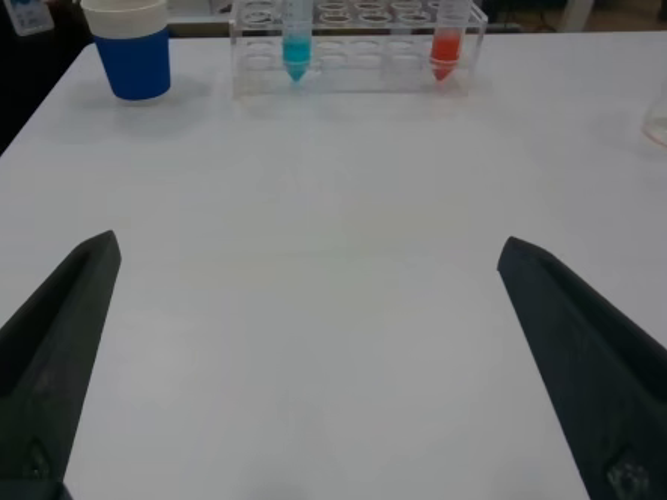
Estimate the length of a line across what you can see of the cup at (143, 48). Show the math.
Actual span ≈ 6.4 cm
Endpoints: (97, 51), (168, 47)
Apparent span = √((168 - 97)² + (51 - 47)²) = 71 px
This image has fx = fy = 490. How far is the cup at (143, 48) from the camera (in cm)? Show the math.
Distance = focal length × actual span / apparent span = 490 × 6.4 / 71 = 44.2 cm
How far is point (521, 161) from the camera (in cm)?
40.2
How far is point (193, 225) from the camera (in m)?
0.349
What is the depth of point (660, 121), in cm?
40.7
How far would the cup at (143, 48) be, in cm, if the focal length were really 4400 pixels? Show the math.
Distance = focal length × actual span / apparent span = 4400 × 6.4 / 71 = 396.6 cm
